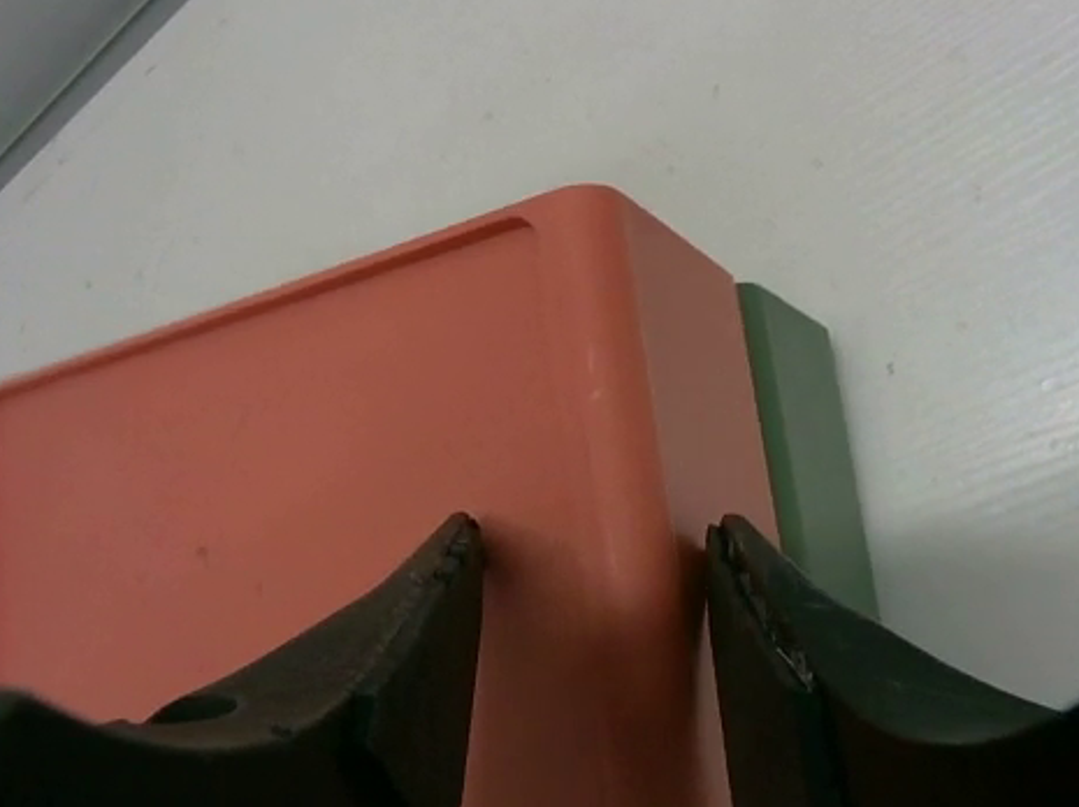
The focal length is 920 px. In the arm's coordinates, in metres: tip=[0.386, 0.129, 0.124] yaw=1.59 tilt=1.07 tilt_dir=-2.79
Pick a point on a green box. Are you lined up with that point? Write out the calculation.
Green box: pixel (797, 434)
Where the gripper would land if it went straight down: (595, 534)
Error right in the picture ~ 0.009 m
Error up in the picture ~ 0.020 m
Picture right, in the arm's axes = (cos(yaw), sin(yaw)) = (cos(1.59), sin(1.59)) = (-0.019, 1.000)
Picture up, in the arm's axes = (-sin(yaw), cos(yaw)) = (-1.000, -0.019)
Move = error right * picture right + error up * picture up = 0.009 * (-0.019, 1.000) + 0.020 * (-1.000, -0.019) = (-0.020, 0.009) m
Target = tip + move = (0.386, 0.129) + (-0.020, 0.009) = (0.366, 0.138) m
Distance to move = sqrt((-0.020)**2 + 0.009**2) = 0.022 m
Lined up (within 0.02 m)? 0.022 >= 0.02, so no
